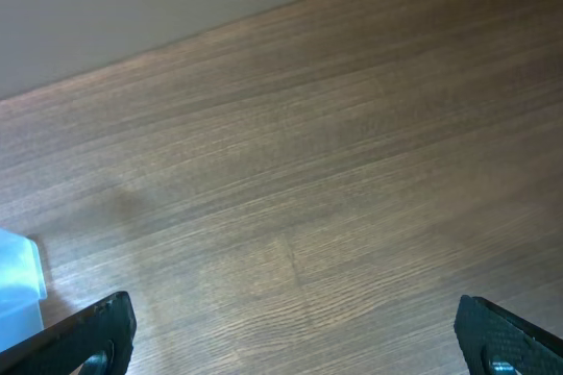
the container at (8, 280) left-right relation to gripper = Left
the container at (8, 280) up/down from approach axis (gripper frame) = Down 13.5 centimetres
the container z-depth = 30.7 centimetres
